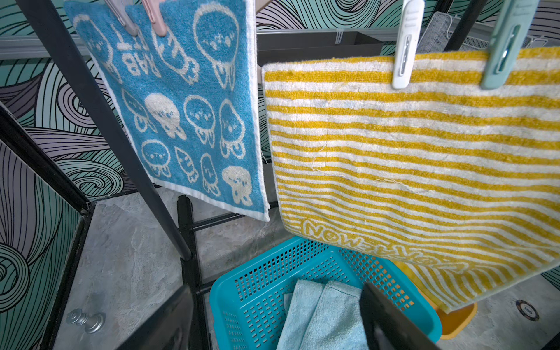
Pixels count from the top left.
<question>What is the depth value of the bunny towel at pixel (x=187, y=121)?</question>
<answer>Roughly 26.1 centimeters.</answer>
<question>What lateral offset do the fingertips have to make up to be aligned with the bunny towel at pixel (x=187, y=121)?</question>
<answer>Estimate: 11.8 centimeters left.</answer>
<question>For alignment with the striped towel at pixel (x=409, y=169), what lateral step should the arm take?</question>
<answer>Estimate: 13.7 centimeters right.</answer>
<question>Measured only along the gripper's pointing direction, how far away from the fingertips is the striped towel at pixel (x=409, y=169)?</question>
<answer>That'd be 12.1 centimeters.</answer>
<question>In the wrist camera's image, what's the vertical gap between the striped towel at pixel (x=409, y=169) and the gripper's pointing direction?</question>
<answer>I'd say 0.5 centimeters up.</answer>
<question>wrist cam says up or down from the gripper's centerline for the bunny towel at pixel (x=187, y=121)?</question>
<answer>Up, in the image.</answer>
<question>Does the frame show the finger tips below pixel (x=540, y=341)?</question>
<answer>No.</answer>
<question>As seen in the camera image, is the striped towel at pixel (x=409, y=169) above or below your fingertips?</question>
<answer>The striped towel at pixel (x=409, y=169) appears above the fingertips in the camera image.</answer>
